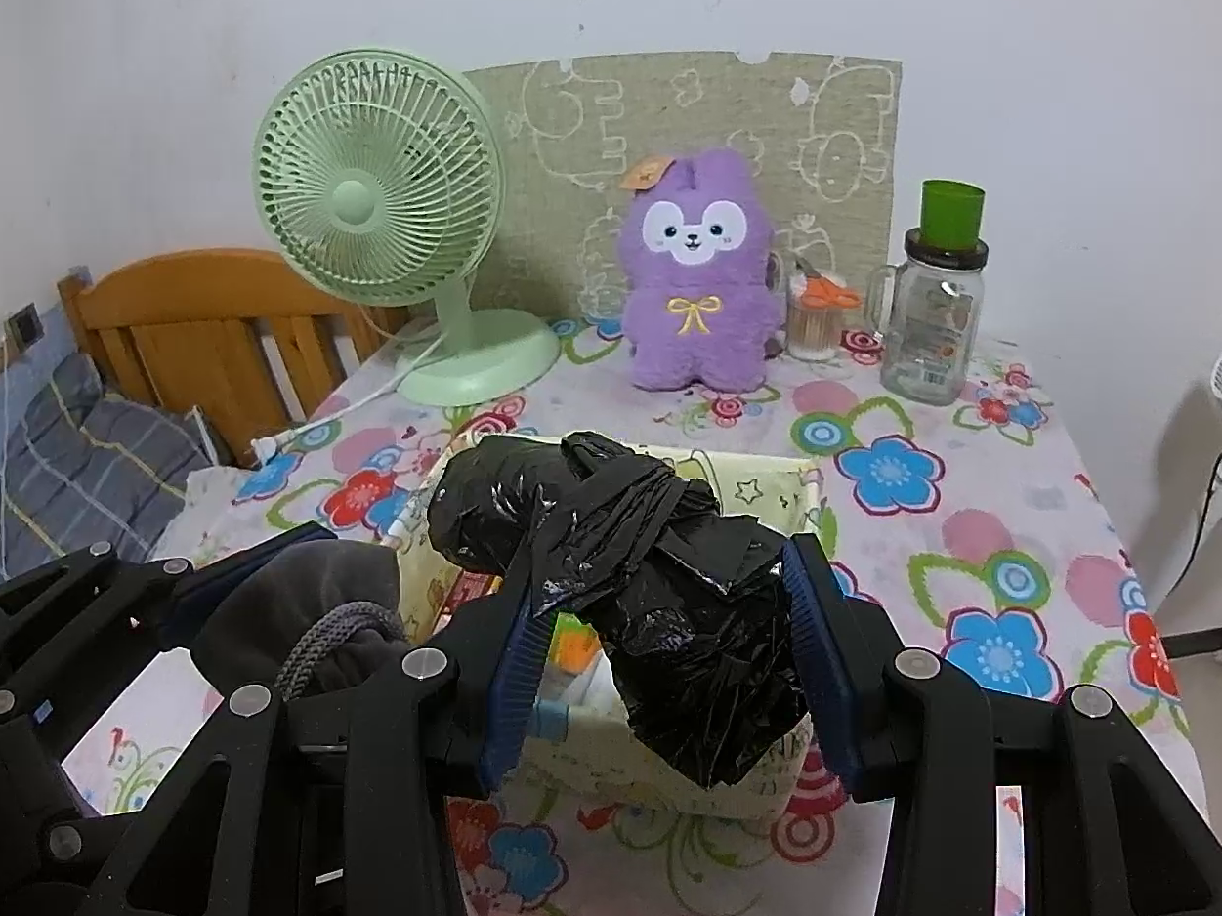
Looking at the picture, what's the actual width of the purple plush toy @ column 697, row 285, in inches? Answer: I'd say 4.8 in.
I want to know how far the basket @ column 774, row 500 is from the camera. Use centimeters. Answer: The depth is 30.1 cm.
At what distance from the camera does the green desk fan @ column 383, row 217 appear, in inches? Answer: Its depth is about 15.4 in.
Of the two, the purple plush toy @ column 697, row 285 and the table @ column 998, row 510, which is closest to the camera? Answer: Pretty sure it's the table.
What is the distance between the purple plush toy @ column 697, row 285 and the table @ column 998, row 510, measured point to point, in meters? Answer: I get 0.297 m.
